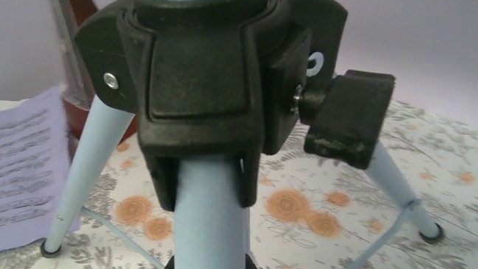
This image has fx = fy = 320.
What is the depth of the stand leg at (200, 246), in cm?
6.3
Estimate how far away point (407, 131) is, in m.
0.411
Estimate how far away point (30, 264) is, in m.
0.324
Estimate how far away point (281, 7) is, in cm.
6.8
